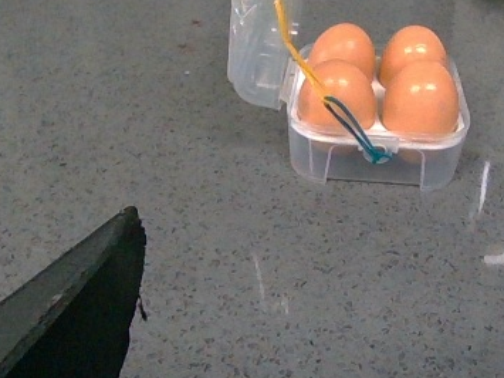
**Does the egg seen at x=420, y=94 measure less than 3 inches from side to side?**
yes

